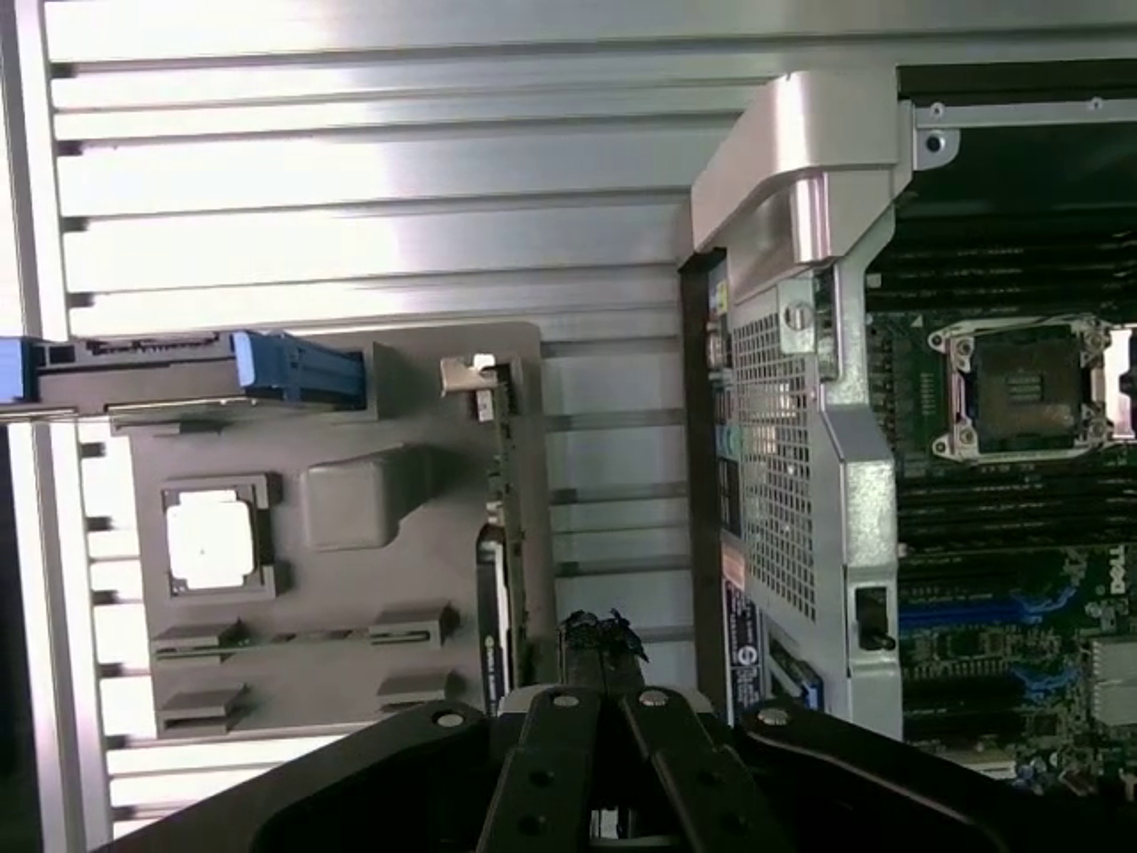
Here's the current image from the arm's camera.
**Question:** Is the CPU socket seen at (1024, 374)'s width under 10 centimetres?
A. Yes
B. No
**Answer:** A

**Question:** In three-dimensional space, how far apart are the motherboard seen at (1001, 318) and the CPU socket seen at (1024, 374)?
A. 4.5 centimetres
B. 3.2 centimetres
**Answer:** B

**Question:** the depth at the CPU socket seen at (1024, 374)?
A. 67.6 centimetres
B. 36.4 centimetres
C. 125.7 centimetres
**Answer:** B

